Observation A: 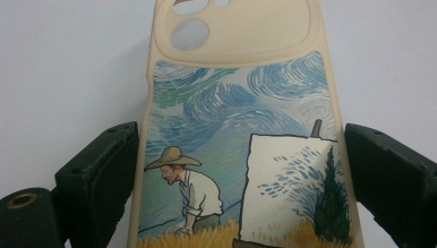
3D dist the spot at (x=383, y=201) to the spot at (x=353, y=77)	0.13 metres.
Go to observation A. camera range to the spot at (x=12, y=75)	0.17 metres.
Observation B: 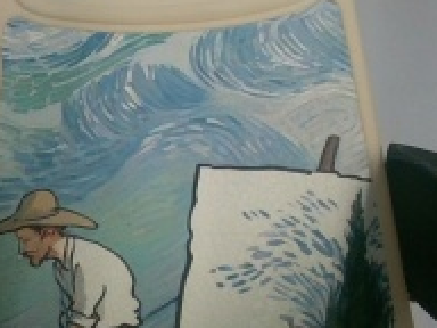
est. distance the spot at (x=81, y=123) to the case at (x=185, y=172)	0.02 metres.
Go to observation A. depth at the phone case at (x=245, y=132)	0.08 metres.
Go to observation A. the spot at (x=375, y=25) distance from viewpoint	0.20 metres.
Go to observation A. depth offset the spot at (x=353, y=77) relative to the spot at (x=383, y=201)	0.11 metres.
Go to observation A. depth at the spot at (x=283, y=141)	0.08 metres.
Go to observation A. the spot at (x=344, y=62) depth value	0.18 metres.
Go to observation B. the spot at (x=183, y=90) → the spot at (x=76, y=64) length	0.02 metres.
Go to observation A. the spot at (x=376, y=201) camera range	0.07 metres.
